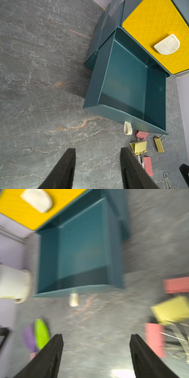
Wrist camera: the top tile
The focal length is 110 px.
Which way is the teal drawer seen at 128,85, left or right of the gripper jaws? Reply in plain English.
Answer:
Right, as far as I can tell.
After a 50 centimeters push forward along its pointing axis, is the end effector still shy of the teal drawer seen at 128,85? Reply YES or NO.
Answer:
NO
